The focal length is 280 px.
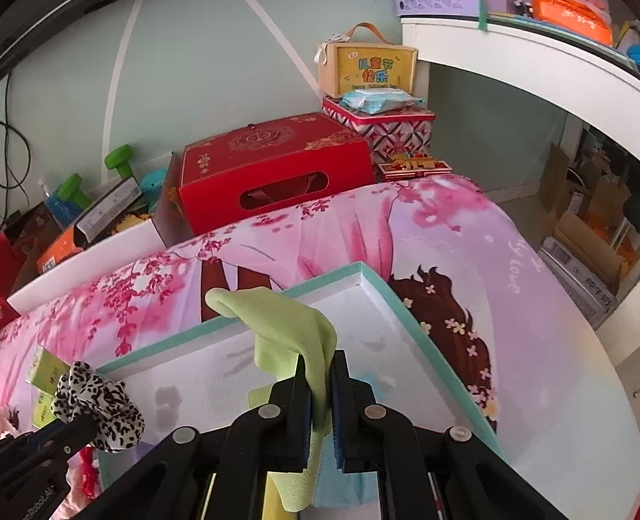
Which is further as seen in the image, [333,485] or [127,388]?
[127,388]

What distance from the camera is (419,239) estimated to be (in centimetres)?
31.0

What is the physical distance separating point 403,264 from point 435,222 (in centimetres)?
9.1

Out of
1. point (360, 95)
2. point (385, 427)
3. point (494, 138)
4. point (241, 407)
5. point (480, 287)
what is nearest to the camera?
point (385, 427)

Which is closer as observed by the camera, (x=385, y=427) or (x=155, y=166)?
(x=385, y=427)

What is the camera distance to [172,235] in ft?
1.361

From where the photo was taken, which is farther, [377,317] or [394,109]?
[394,109]

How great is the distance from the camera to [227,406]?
0.641 ft

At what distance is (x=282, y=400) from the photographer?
0.270 feet

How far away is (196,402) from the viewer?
198mm

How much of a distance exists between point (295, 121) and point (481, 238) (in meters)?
0.466

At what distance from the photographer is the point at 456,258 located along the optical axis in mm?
285

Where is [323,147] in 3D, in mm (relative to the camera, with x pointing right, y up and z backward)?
(6, 192, -444)

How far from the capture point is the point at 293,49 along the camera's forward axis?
1.662 ft

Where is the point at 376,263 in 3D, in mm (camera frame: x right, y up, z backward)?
(61, -3, -292)

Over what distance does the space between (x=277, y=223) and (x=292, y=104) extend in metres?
0.415

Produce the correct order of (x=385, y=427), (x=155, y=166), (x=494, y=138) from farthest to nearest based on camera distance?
(x=494, y=138) → (x=155, y=166) → (x=385, y=427)

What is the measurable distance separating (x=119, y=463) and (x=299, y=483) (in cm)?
20.1

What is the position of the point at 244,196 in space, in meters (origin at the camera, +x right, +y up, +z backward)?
(-0.122, 0.105, -0.432)

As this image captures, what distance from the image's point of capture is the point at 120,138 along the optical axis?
48.2cm

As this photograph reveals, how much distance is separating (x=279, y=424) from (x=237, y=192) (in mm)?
407

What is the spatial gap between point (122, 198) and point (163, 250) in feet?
0.578

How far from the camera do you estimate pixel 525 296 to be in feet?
0.785
